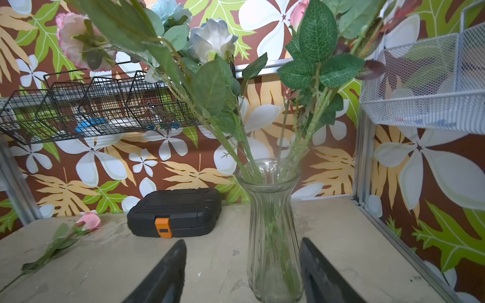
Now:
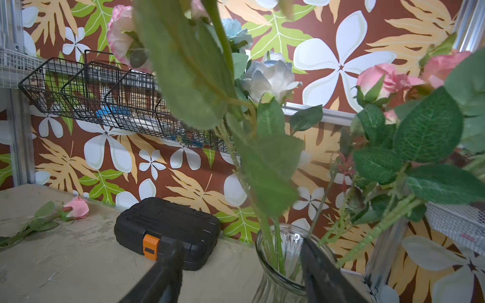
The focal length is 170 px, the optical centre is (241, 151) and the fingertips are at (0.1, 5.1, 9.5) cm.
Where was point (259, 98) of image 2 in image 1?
[206, 59]
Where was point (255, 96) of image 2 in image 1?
[203, 59]
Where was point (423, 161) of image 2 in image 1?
[324, 58]
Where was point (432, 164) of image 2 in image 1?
[329, 58]
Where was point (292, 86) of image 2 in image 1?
[229, 39]
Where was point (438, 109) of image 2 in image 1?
[318, 14]
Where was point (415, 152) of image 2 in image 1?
[317, 54]
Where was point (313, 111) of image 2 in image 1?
[260, 60]
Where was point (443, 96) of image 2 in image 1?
[316, 2]
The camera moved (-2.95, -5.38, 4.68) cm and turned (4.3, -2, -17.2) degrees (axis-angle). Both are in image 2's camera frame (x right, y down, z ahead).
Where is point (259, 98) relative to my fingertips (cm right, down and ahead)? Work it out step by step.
Same point in image 1: (206, 59)
Lens distortion: small, but non-square pixels can throw off triangulation
Estimated depth ≈ 21.3 cm
Right of the camera ≈ 2.2 cm
Down from the camera ≈ -6.1 cm
From the fingertips = (right, down, depth) - fingertips = (2.2, -6.1, 21.3) - (0.1, 5.1, 9.5) = (2.1, -11.2, 11.8) cm
Between the fingers? no
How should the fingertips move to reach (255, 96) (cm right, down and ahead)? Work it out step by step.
Same point in image 1: (203, 59)
Lens distortion: small, but non-square pixels can throw off triangulation
Estimated depth ≈ 21.3 cm
Right of the camera ≈ 1.8 cm
Down from the camera ≈ -6.4 cm
From the fingertips = (right, down, depth) - fingertips = (1.8, -6.4, 21.3) - (0.1, 5.1, 9.5) = (1.7, -11.5, 11.8) cm
Between the fingers? no
